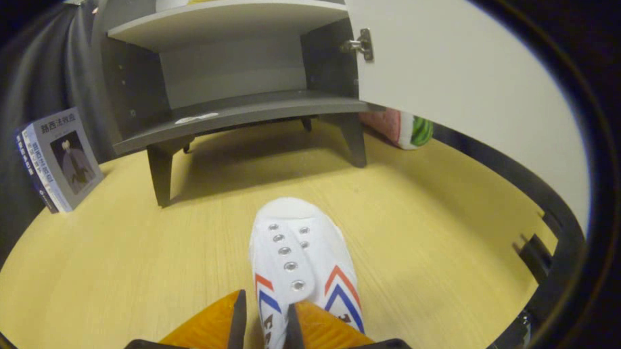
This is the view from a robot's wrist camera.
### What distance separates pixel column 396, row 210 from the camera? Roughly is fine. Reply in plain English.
The camera is 28 centimeters from pixel column 396, row 210.

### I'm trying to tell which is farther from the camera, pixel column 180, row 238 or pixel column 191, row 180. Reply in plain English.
Pixel column 191, row 180 sits farther back.

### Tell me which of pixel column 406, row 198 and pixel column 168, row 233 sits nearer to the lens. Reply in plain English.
Closer: pixel column 168, row 233

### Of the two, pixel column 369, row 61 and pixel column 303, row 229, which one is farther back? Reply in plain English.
Probably pixel column 369, row 61.

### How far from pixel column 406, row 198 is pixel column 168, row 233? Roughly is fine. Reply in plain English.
They're about 34 centimeters apart.

